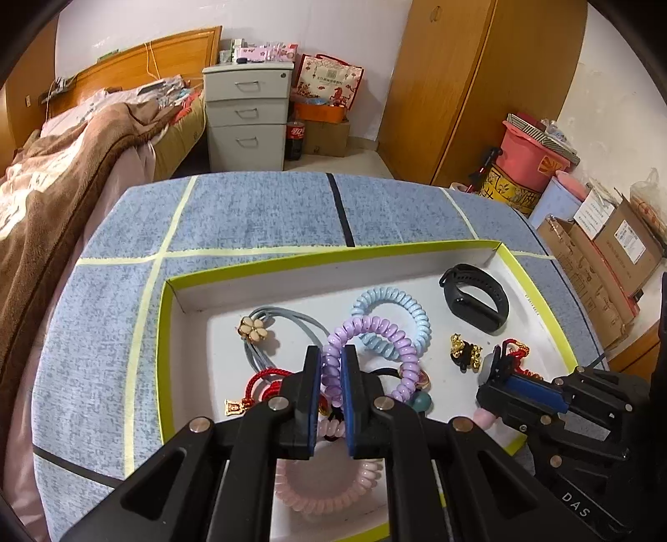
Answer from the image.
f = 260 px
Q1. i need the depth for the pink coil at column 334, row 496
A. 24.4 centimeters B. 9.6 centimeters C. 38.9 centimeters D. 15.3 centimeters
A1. B

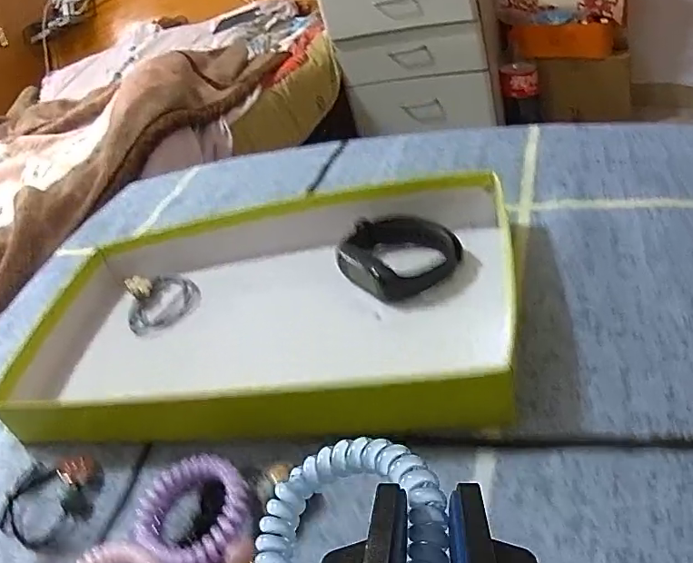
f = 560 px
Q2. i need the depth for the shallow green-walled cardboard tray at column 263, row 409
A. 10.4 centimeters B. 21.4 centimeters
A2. B

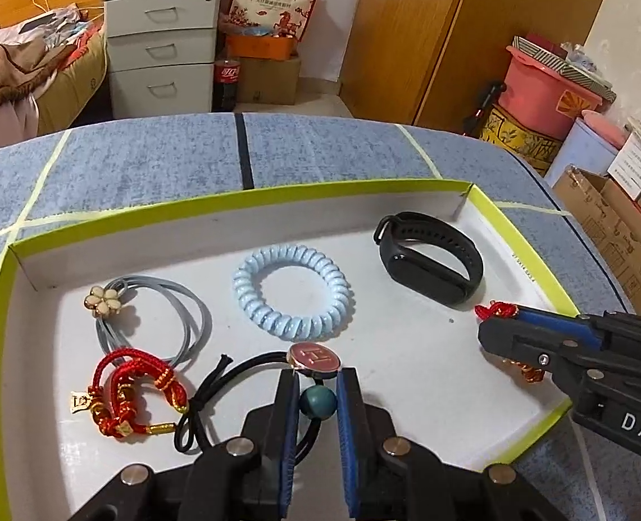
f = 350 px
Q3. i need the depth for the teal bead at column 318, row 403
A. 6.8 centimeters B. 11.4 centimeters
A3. B

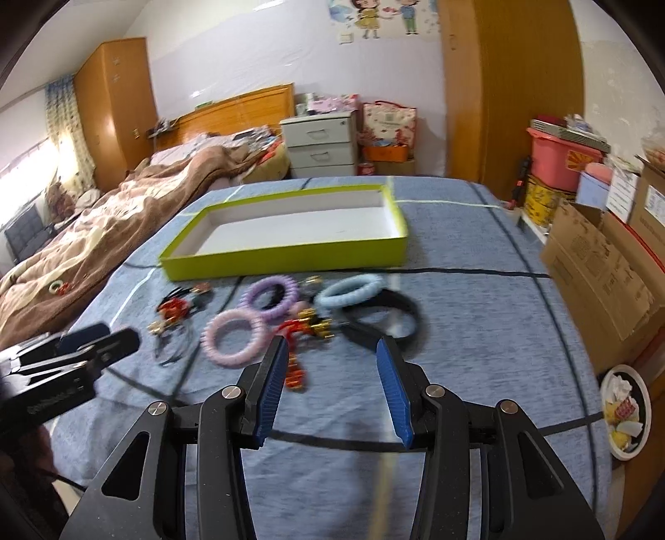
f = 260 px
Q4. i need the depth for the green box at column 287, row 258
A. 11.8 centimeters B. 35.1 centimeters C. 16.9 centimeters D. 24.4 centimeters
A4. D

